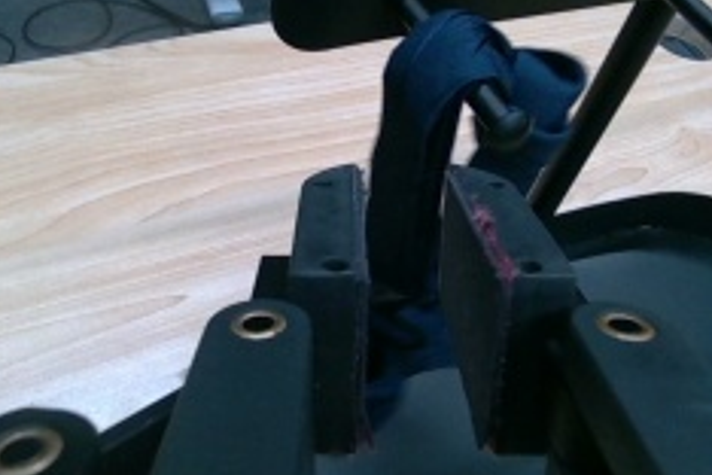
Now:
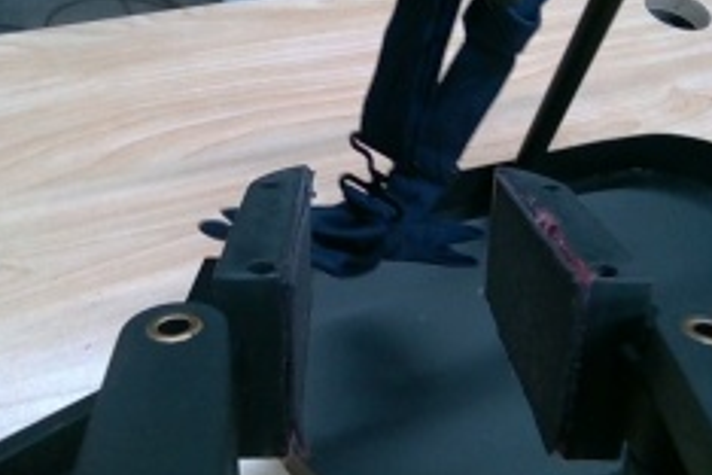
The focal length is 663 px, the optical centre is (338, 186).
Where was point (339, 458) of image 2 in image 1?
out of view
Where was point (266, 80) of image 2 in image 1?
[236, 126]
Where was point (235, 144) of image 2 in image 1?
[200, 203]
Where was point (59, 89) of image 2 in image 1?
[4, 141]
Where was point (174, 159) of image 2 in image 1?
[131, 223]
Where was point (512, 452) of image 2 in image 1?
out of view
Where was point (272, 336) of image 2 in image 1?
on the gripper
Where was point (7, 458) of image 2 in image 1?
on the gripper
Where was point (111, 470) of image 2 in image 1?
on the gripper
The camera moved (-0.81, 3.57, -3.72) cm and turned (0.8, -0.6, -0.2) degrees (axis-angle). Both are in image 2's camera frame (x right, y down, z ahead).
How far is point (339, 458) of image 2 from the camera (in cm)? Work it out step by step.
Same point in image 1: out of view, so can't triangulate
Estimated depth ≈ 26.1 cm
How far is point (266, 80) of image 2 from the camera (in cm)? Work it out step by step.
Same point in image 1: (236, 126)
Lens distortion: small
Corrected for the turn = (236, 126) rotated by (-0.8, 0.6, 0.2) degrees = (243, 135)
Disparity in y = 135 - 80 = 55 px
Pixels from centre = 135 - 186 = -51 px
Depth = (focal length · move down - pixels from centre · move ahead) / disparity = (663 · 3.57 - (-51) · (-3.72)) / 55 = (2366.91 - 189.72) / 55 = 2177.19 / 55 = 39.6 cm
